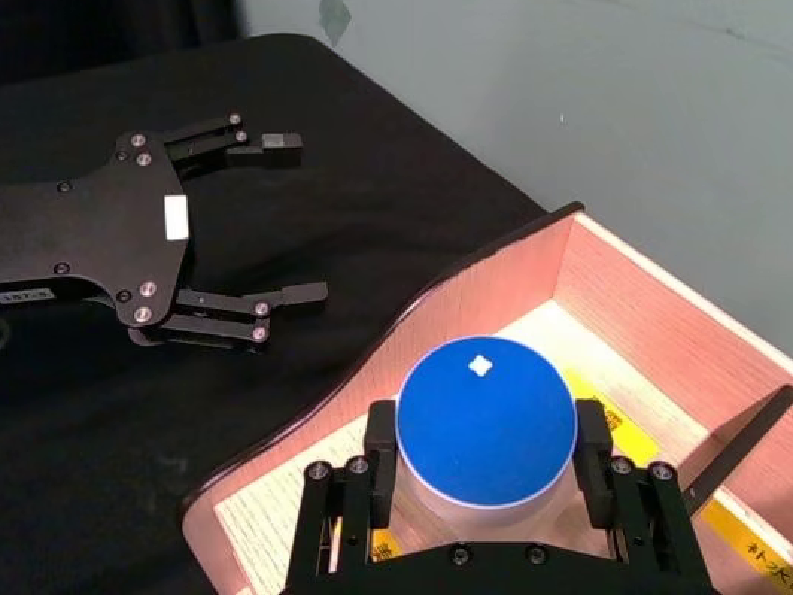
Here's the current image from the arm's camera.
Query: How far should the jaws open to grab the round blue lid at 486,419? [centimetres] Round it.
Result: approx. 4cm
